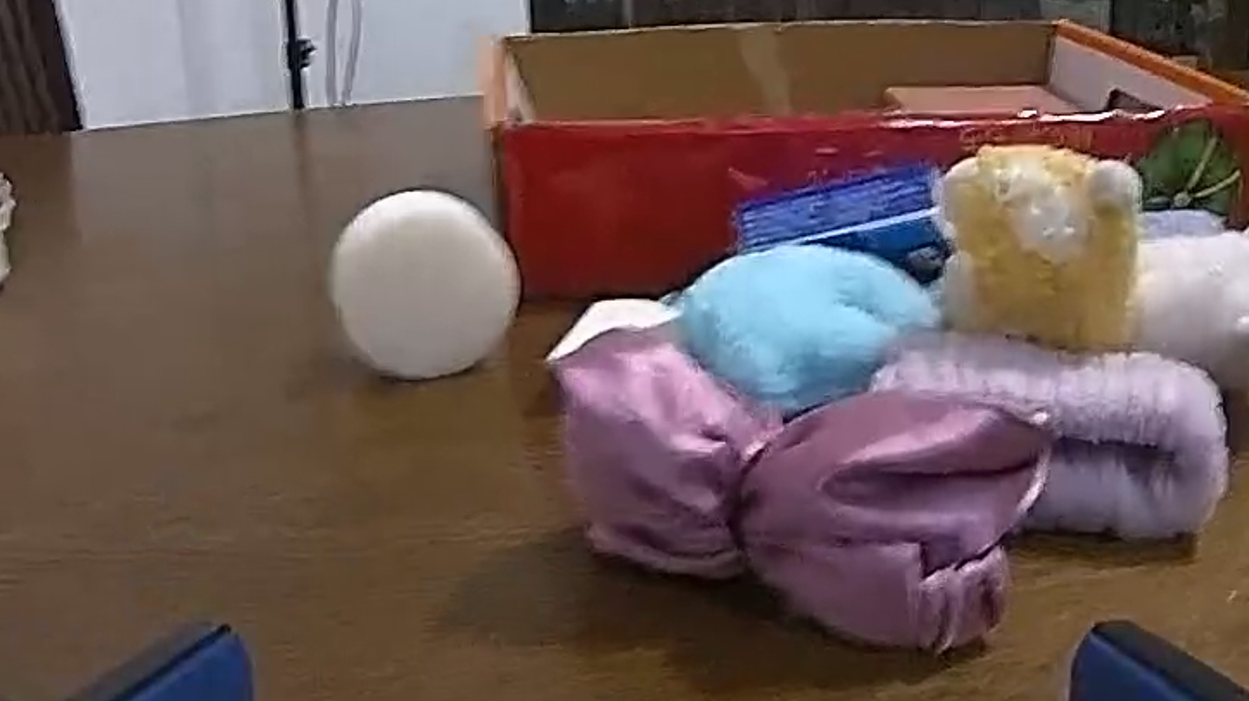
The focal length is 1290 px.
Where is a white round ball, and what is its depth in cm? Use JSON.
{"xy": [425, 284], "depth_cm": 41.9}
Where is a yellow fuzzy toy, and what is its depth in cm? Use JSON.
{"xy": [1044, 246], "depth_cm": 33.5}
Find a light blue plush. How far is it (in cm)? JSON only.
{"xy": [811, 332], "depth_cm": 38.4}
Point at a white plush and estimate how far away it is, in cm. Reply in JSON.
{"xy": [1234, 297], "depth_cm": 36.6}
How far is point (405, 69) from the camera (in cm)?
209.9
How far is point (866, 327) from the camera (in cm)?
38.7
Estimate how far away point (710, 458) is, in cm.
28.9
